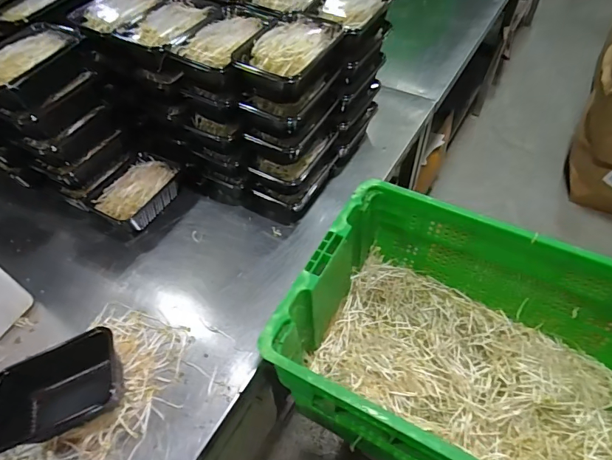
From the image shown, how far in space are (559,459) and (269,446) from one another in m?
0.87

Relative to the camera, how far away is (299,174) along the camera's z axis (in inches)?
29.59

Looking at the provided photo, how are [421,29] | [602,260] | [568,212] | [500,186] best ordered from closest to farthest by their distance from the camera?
[602,260]
[421,29]
[568,212]
[500,186]

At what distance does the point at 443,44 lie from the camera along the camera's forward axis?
1254 mm

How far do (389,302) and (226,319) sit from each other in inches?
13.19

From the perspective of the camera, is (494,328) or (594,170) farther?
(594,170)

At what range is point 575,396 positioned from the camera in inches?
28.36

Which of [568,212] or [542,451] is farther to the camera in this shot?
[568,212]

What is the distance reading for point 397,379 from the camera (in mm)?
730

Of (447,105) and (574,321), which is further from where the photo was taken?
(447,105)

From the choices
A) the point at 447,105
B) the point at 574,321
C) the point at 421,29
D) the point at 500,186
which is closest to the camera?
the point at 574,321

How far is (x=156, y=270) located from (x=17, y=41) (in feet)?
1.53

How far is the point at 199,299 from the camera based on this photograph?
749mm

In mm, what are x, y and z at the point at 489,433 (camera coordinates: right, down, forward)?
(317, 350, 714)

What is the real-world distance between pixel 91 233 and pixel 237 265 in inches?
12.70

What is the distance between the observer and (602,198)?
5.873 feet

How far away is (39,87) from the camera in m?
0.68

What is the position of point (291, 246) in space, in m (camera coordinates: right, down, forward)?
(-0.028, 0.032, 0.810)

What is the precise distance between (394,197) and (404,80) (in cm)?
58.2

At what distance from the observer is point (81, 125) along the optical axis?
776 millimetres

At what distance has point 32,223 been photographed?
89.7 cm

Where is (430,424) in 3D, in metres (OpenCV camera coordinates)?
(0.213, 0.335, 0.710)

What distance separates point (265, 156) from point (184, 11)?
0.30 metres
